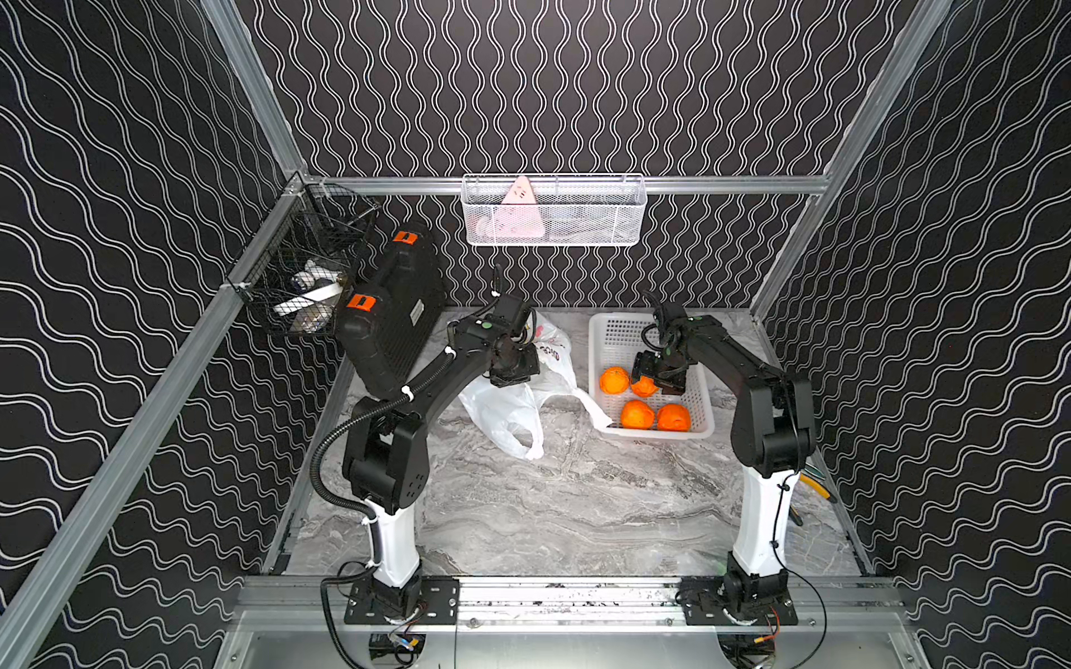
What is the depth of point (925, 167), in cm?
71.9
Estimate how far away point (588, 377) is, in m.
0.95
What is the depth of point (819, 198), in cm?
96.0
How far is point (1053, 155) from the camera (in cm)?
52.8
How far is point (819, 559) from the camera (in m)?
0.81
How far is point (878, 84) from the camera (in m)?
0.80
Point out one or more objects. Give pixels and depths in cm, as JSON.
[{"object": "white rolls in wire basket", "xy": [317, 288], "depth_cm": 76.4}, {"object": "aluminium base rail", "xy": [483, 603], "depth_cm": 77.1}, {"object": "pink triangle item", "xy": [519, 216], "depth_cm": 88.0}, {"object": "black tool case", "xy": [385, 327], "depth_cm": 89.8}]
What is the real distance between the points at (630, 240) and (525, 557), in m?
0.70
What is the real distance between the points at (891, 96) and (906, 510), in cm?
77.3
